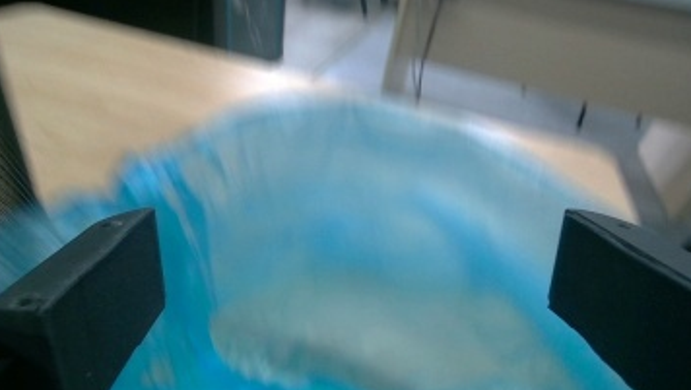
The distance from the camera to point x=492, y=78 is 1.51 meters.
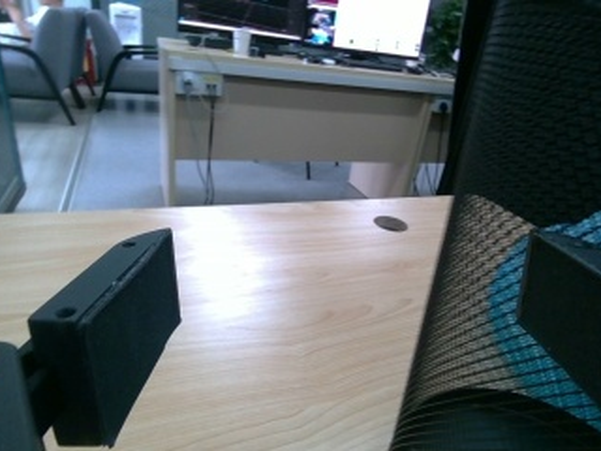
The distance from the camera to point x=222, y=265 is 0.43 meters.
